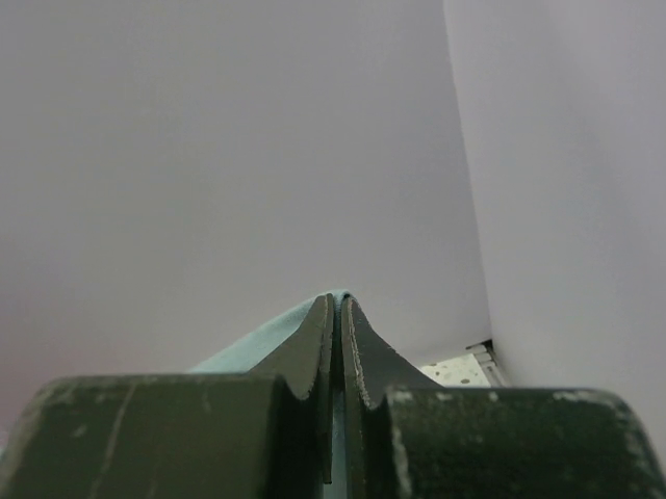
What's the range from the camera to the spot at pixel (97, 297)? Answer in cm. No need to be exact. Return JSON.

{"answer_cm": 84}

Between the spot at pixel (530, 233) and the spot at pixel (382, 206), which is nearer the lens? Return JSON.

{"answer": "spot at pixel (530, 233)"}

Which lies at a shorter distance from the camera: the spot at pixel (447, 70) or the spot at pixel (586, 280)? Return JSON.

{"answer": "spot at pixel (586, 280)"}

